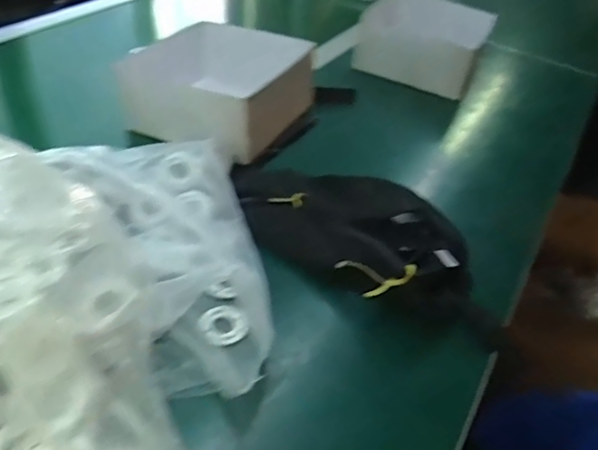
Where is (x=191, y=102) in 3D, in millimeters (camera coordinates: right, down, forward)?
(-140, -159, 696)

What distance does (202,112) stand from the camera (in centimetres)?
69.3

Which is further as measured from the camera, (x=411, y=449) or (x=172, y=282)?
(x=411, y=449)

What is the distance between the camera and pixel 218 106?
676 millimetres

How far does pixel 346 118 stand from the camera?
3.310 ft

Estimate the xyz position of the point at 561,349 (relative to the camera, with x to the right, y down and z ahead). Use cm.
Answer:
(67.9, 32.2, 137.6)

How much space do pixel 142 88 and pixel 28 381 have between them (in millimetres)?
691

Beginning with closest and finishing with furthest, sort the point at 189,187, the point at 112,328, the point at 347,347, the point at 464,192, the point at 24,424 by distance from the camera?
the point at 24,424 → the point at 112,328 → the point at 347,347 → the point at 189,187 → the point at 464,192

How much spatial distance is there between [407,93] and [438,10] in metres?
0.267

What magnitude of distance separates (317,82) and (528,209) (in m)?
0.496

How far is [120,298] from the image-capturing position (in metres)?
0.452

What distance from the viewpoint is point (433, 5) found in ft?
3.607

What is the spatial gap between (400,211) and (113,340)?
0.347 meters

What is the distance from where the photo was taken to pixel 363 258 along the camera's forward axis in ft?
1.774

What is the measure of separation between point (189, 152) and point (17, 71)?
2027mm

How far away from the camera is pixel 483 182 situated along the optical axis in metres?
0.810

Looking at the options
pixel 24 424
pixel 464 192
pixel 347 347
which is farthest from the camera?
pixel 464 192

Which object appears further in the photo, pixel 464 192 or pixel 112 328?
pixel 464 192

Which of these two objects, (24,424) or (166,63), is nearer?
(24,424)

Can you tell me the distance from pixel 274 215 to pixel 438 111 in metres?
0.464

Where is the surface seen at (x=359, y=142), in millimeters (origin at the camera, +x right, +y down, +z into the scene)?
(115, -156, 1015)

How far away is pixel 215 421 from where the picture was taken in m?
0.447

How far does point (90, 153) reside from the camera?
2.028 ft
